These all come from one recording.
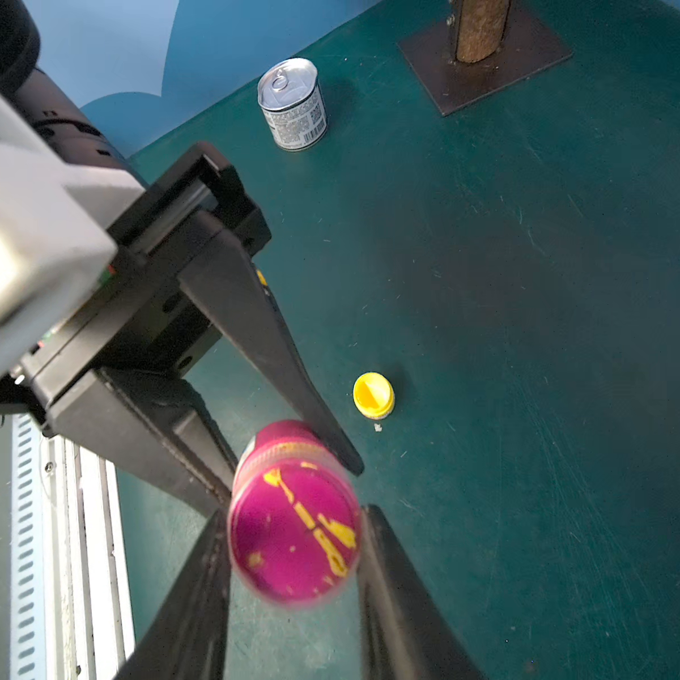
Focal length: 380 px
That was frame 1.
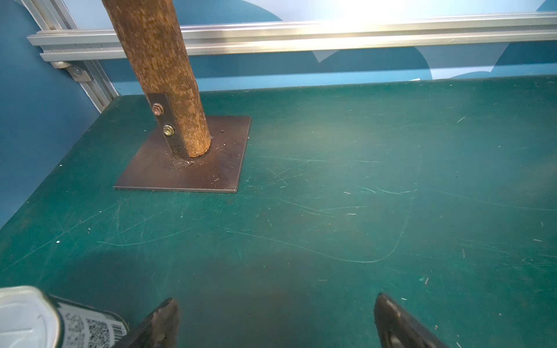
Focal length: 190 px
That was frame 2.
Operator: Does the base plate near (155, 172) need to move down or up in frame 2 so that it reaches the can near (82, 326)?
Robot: Down.
